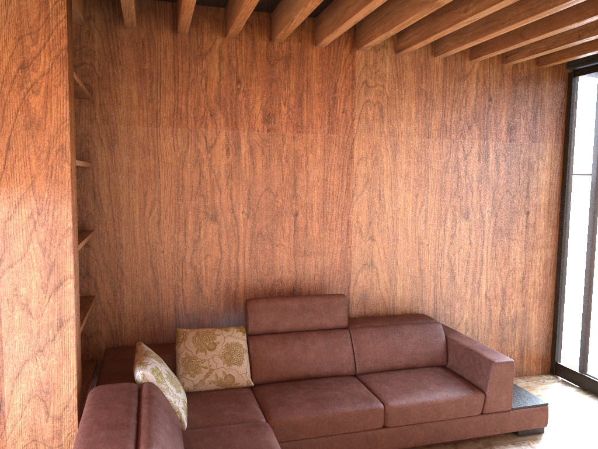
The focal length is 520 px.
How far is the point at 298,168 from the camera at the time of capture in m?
3.27

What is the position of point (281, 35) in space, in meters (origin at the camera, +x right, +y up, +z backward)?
(-0.15, 1.11, -2.99)

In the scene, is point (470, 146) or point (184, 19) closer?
point (184, 19)

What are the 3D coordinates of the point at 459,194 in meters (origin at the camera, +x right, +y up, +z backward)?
(1.07, 0.23, -3.63)

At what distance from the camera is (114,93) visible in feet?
9.59

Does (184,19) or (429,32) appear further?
(429,32)

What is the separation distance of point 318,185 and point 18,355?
1.91 m

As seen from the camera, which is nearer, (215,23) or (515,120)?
(215,23)

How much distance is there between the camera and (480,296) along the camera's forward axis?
12.3 feet

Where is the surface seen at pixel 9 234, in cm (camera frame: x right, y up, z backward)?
(-120, -3, -208)

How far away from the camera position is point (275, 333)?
10.9ft

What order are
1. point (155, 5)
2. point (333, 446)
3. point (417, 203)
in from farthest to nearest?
point (417, 203) > point (155, 5) > point (333, 446)

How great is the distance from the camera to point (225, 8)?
305 centimetres

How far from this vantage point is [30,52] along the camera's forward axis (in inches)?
80.5

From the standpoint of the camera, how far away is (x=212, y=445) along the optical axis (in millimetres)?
2241

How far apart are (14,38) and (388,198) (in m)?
2.29

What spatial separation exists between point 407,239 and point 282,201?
3.03ft

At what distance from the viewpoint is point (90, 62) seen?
9.42 feet

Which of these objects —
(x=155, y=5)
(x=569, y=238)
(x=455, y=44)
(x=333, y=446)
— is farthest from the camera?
(x=569, y=238)

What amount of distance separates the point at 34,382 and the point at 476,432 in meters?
2.27

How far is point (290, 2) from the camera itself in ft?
8.92

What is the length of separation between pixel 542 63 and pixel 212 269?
2705 mm

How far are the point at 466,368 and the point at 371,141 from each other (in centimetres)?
153
